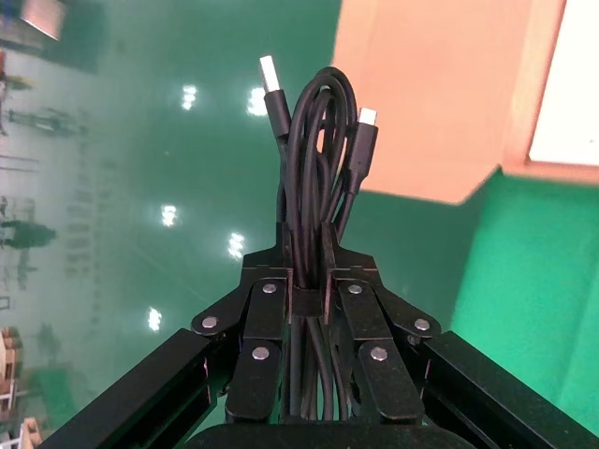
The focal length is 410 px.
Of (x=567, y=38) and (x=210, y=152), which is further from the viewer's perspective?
(x=210, y=152)

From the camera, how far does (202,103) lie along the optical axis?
30.89 inches

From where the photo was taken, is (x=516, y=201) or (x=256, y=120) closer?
(x=516, y=201)

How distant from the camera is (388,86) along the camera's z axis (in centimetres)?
47.3

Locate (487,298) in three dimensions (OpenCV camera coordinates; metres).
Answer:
(0.195, 0.078, 0.430)

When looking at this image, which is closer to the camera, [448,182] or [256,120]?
[448,182]

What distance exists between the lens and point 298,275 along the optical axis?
0.509ft

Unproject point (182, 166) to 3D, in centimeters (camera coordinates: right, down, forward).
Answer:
(-24.4, -12.0, 84.4)

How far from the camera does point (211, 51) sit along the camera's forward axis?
2.511ft

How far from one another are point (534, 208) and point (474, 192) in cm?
5.9

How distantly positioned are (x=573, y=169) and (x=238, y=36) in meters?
0.558

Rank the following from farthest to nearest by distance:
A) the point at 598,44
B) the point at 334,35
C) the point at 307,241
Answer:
the point at 334,35 → the point at 598,44 → the point at 307,241

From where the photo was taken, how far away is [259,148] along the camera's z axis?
663 mm

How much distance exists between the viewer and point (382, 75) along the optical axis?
477 millimetres

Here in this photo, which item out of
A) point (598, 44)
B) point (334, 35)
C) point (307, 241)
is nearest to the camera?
point (307, 241)

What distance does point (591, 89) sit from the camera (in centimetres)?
36.4

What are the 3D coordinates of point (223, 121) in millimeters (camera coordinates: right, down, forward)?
(-140, -188, 738)

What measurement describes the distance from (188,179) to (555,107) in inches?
25.30

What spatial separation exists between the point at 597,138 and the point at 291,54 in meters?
0.411

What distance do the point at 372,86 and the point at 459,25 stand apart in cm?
10.9

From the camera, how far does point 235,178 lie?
0.711 metres

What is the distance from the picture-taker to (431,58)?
437 mm

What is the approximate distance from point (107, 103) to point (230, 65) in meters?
0.598
